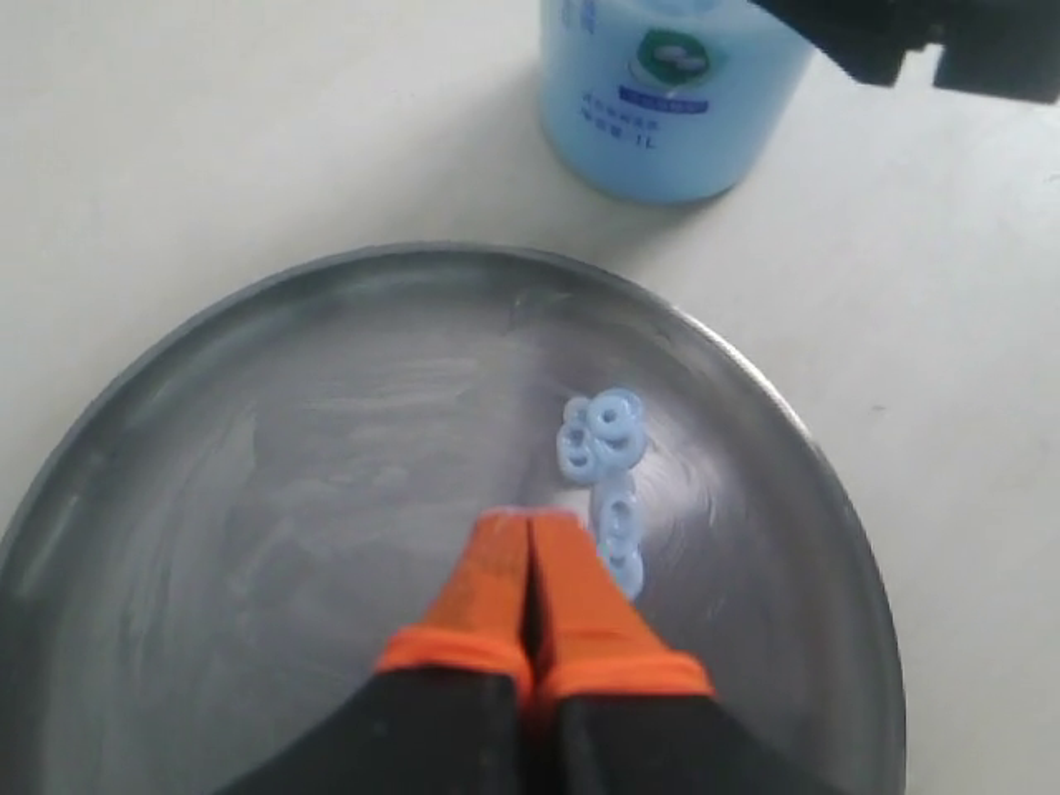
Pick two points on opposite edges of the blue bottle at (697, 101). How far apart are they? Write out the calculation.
Real size ≈ 7.8 cm
Edge pixels: (542, 101), (787, 101)
Size in the image = 787 - 542 = 245 px
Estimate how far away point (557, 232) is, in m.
0.285
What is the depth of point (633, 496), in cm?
25.6
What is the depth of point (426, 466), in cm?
26.0
